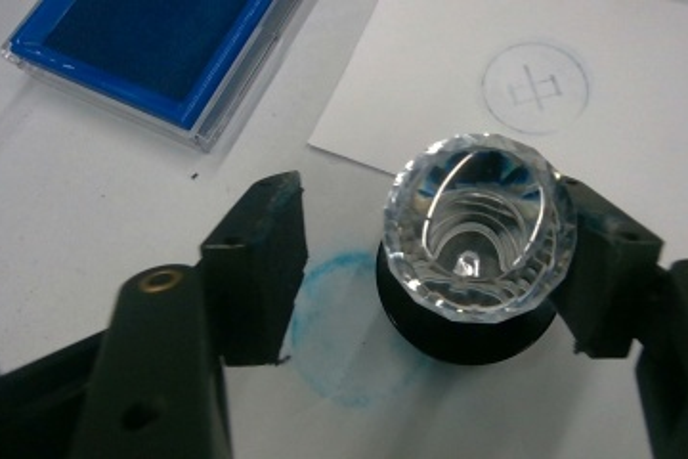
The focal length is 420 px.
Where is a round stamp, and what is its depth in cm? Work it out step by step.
Position in the image: (536, 88)
Edge pixels: (482, 87), (589, 87)
Size in the image = 589 - 482 = 107 px
Actual size ≈ 4.0 cm
Distance from the camera = focal length × actual size / size in the image = 420 × 4.0 / 107 = 15.7 cm
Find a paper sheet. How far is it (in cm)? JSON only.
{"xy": [618, 81], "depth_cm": 15.4}
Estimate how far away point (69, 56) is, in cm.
15.6
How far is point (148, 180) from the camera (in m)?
0.16
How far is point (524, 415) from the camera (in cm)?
12.6
